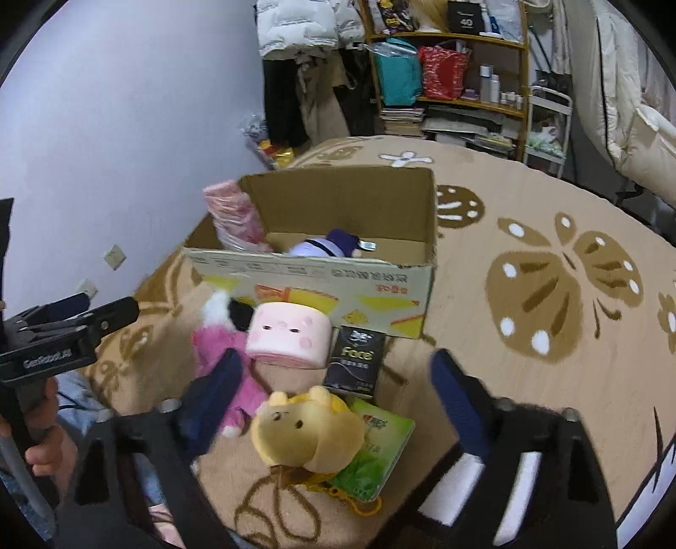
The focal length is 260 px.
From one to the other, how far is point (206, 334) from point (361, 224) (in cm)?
22.9

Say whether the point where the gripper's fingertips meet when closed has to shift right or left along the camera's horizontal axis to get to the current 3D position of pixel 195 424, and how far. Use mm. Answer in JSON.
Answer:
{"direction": "left", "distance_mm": 44}

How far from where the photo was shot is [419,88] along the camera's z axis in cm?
87.1

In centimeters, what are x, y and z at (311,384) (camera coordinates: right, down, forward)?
(-2.4, 10.1, 23.9)

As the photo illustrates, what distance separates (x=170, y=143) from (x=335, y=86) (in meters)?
0.795

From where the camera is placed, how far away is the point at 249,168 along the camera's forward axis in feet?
4.139

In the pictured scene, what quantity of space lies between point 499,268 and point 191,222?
1.265m

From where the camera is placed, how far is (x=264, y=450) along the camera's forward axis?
0.162 metres

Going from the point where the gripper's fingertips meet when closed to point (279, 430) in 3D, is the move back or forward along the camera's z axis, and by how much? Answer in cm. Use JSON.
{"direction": "forward", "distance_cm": 3.1}

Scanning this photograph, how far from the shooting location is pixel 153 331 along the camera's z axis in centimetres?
30.4

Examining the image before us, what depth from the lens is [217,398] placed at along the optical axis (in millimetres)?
77

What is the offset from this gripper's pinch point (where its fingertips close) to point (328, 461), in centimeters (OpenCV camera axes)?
(-0.6, 7.9, 0.8)

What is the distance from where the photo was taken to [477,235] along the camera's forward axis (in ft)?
1.043

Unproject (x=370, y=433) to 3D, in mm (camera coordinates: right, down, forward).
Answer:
(25, 115, 170)

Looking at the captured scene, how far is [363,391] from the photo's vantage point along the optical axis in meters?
0.210

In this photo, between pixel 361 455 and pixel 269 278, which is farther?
pixel 269 278

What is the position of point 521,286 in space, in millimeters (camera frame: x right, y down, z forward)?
(223, 8, 256)

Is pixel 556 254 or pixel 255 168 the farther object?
pixel 255 168

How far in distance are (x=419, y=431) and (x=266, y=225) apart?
0.338 meters

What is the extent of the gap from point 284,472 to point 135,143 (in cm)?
120.5

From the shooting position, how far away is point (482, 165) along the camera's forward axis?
17.29 inches

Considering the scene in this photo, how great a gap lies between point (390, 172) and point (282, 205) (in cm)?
15.5

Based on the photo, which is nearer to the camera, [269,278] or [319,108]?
[269,278]

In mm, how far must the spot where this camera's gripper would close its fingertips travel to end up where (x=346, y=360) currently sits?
106

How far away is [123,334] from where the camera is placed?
0.326 m

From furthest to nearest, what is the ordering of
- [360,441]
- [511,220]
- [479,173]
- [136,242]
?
[136,242], [479,173], [511,220], [360,441]

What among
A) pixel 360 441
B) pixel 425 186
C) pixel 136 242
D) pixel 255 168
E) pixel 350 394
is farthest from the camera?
pixel 255 168
